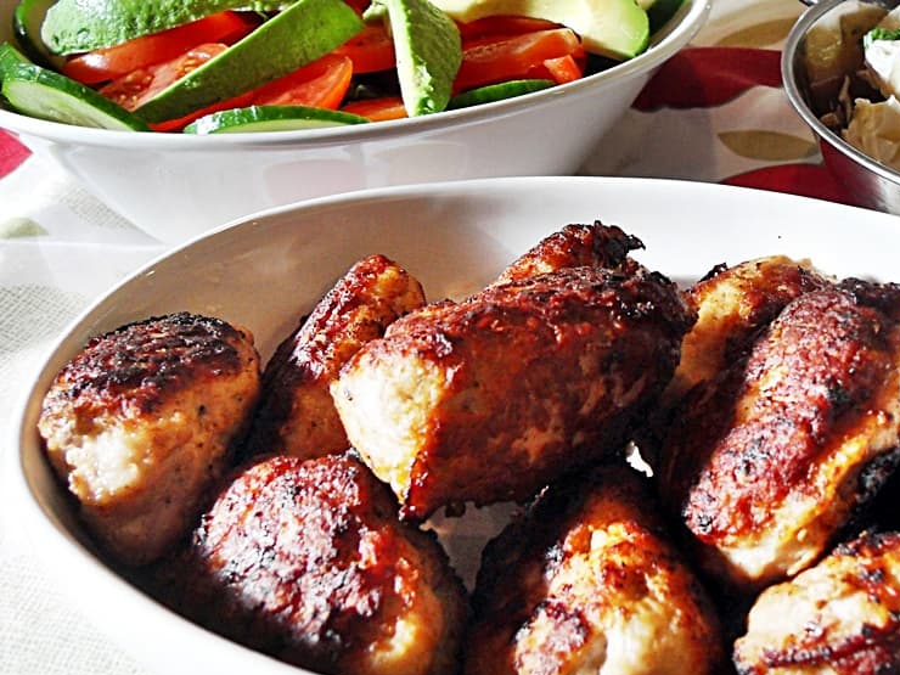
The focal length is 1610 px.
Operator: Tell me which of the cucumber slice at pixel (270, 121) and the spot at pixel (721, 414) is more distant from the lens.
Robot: the cucumber slice at pixel (270, 121)
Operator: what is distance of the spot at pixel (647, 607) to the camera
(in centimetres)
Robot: about 30.9cm
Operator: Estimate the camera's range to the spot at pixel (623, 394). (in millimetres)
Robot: about 337mm
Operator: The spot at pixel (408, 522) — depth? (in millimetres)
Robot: about 327mm
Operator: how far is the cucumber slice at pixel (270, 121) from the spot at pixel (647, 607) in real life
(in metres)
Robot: about 0.211m
